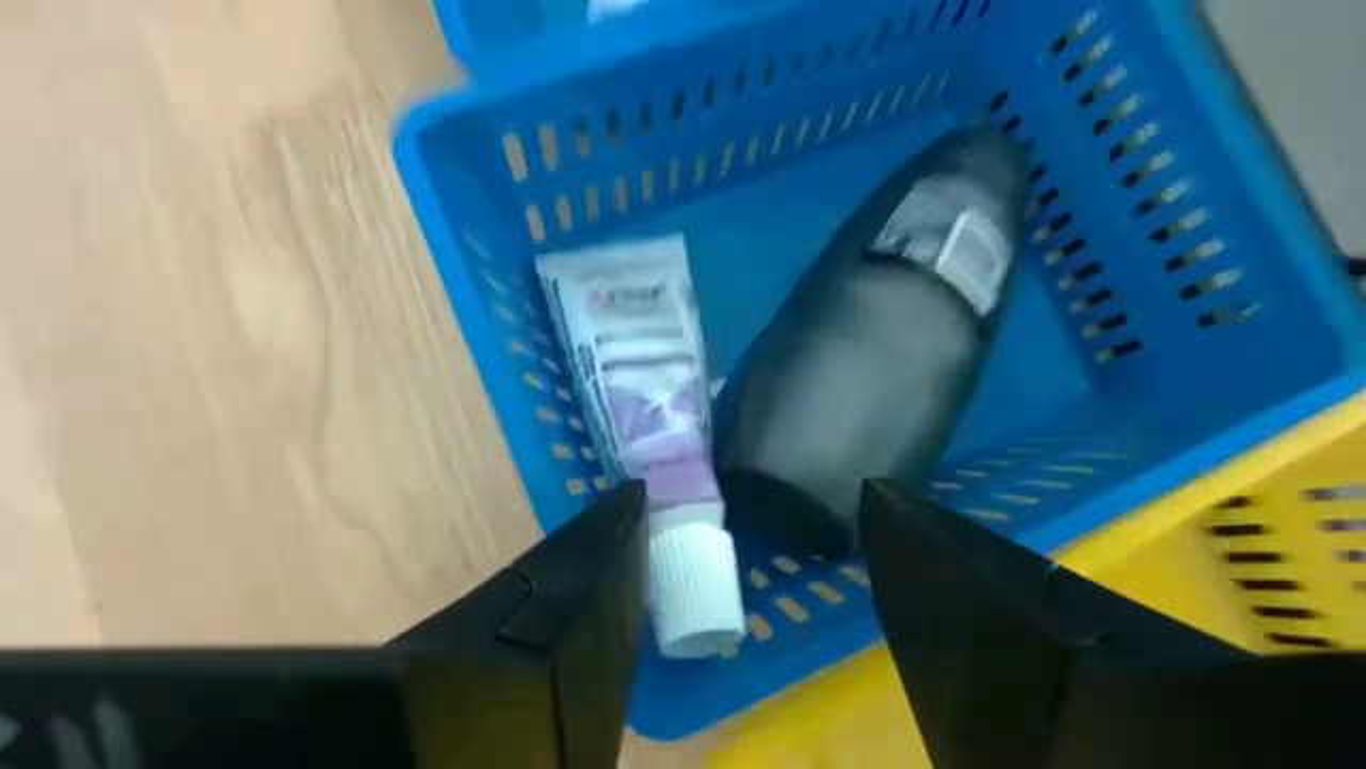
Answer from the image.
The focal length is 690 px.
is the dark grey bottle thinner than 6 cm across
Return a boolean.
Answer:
true
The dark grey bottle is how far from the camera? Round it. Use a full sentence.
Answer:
The range from the camera to the dark grey bottle is 13 cm.
